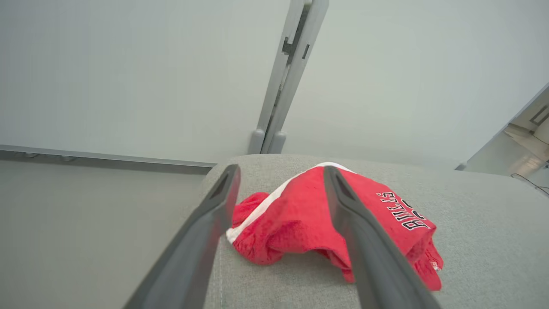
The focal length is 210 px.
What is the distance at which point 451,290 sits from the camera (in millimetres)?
250

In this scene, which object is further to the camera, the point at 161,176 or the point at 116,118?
the point at 161,176

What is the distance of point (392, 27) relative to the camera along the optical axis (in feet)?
1.699

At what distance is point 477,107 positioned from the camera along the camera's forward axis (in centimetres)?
74.6

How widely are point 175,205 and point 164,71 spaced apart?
0.383 metres

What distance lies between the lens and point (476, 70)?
2.099 ft

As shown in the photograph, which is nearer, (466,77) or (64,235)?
(64,235)

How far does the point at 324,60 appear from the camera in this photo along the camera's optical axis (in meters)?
0.549

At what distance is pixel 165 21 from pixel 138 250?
538 mm

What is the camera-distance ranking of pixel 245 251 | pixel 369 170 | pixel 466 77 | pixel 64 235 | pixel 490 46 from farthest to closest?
pixel 466 77, pixel 490 46, pixel 64 235, pixel 369 170, pixel 245 251

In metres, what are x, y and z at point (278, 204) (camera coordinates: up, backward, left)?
(-0.055, -0.226, -0.004)

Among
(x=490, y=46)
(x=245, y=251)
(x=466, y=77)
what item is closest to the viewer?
(x=245, y=251)

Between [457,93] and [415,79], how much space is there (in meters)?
0.202

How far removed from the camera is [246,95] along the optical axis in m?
0.576

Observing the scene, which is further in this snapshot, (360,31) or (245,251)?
(360,31)

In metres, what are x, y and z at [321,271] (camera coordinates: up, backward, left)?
(-0.133, -0.234, -0.053)

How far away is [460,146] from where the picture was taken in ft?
2.876

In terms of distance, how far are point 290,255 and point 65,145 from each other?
702 millimetres

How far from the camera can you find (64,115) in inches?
20.24

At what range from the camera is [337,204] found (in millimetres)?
84

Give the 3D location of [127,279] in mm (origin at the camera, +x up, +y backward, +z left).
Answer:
(-286, -462, 333)

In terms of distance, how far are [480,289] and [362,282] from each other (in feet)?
1.127

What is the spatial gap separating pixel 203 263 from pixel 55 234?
673 mm
